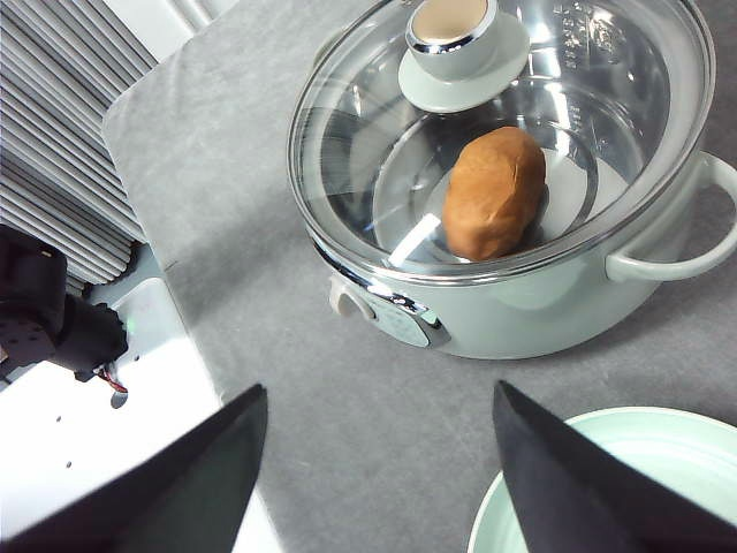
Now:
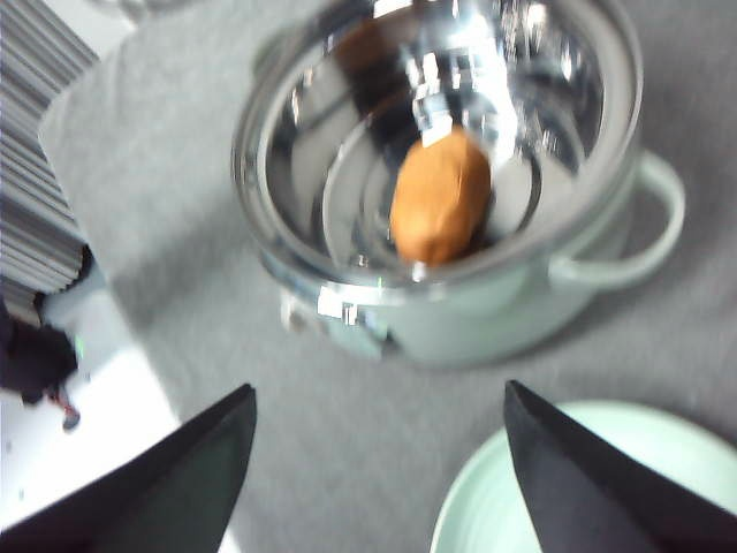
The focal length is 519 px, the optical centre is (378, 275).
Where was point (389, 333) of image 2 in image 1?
[436, 322]
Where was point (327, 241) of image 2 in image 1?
[377, 233]
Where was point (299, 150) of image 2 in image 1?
[355, 143]
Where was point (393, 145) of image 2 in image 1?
[448, 146]
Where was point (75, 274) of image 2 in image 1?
[124, 267]
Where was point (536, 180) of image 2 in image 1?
[591, 180]
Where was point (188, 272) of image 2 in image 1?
[238, 261]
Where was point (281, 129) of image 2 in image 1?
[339, 122]
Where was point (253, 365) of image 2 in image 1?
[297, 352]
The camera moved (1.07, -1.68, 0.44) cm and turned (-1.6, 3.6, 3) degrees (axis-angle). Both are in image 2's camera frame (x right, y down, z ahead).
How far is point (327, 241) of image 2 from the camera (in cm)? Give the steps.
Same point in image 1: (377, 233)
Lens distortion: small
Without the rotation = (377, 233) rotated by (1.6, -3.6, -3) degrees = (342, 219)
Parallax in y = 219 - 241 = -22 px
Pixels from centre = 219 - 275 = -56 px
Depth = (focal length · move down - pixels from centre · move ahead) / parallax = (519 · (-1.68) - (-56) · 0.44) / (-22) = (-871.92 - (-24.64)) / (-22) = -847.28 / (-22) = 38.5 cm
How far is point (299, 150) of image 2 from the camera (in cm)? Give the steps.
Same point in image 1: (355, 143)
Lens distortion: small
Without the rotation = (355, 143) rotated by (1.6, -3.6, -3) degrees = (315, 129)
Parallax in y = 129 - 150 = -21 px
Pixels from centre = 129 - 275 = -146 px
Depth = (focal length · move down - pixels from centre · move ahead) / parallax = (519 · (-1.68) - (-146) · 0.44) / (-21) = (-871.92 - (-64.24)) / (-21) = -807.68 / (-21) = 38.5 cm
